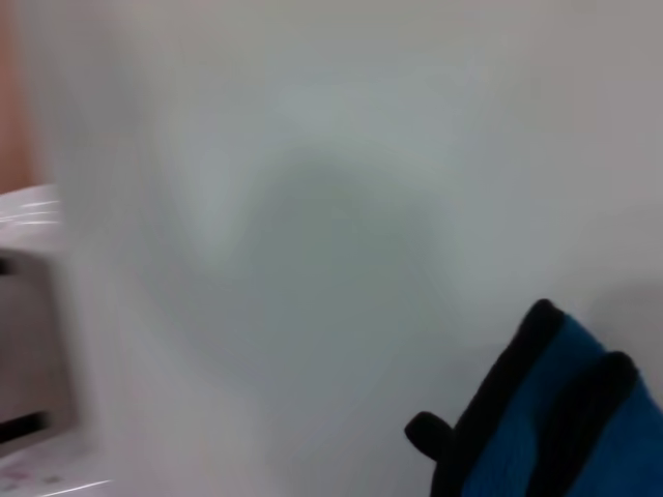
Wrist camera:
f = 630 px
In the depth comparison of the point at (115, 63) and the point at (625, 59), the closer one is the point at (625, 59).
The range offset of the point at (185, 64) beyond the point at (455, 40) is 4.7 centimeters.
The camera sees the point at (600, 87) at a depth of 23.4 centimeters.
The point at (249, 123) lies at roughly 28.8 centimeters from the camera.
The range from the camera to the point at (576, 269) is 23.9 centimeters.
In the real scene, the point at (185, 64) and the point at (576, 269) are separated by 19.8 centimeters, point to point.
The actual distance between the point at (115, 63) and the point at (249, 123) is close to 8.4 centimeters.
